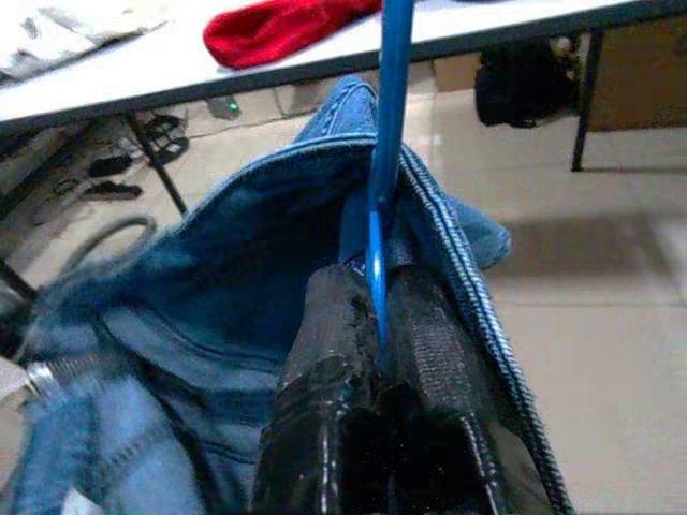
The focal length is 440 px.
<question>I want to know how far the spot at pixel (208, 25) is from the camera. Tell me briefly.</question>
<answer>About 44.7 centimetres.</answer>
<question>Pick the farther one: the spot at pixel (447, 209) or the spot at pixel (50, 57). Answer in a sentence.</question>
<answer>It would be the spot at pixel (50, 57).</answer>
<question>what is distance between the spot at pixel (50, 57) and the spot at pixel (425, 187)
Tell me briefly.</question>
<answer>82.9 centimetres</answer>
